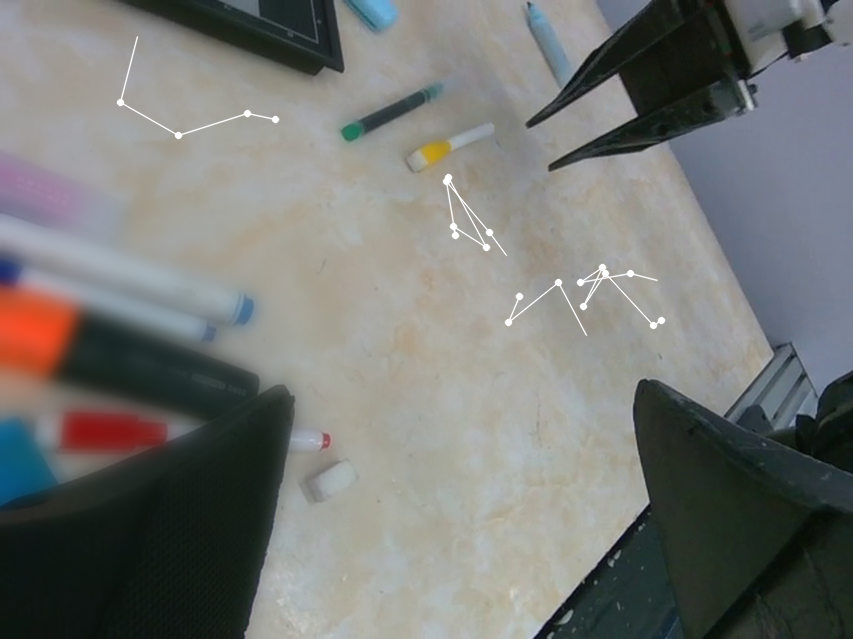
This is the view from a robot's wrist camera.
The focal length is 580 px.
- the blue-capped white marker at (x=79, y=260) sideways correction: 15 cm left.
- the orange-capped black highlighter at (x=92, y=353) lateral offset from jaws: 13 cm left.
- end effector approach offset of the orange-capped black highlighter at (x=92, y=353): 4 cm.
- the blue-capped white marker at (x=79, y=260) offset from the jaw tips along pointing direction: 7 cm.
